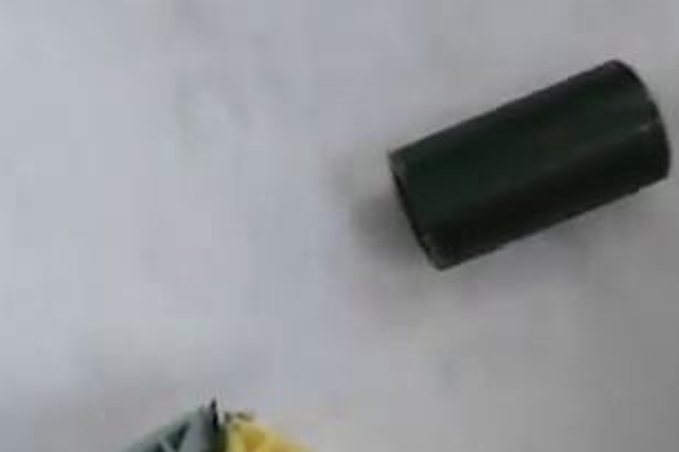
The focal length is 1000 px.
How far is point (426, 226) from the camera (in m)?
0.134
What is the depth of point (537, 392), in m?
0.141
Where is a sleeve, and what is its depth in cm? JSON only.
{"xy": [528, 159], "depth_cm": 13.3}
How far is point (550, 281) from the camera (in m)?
0.143
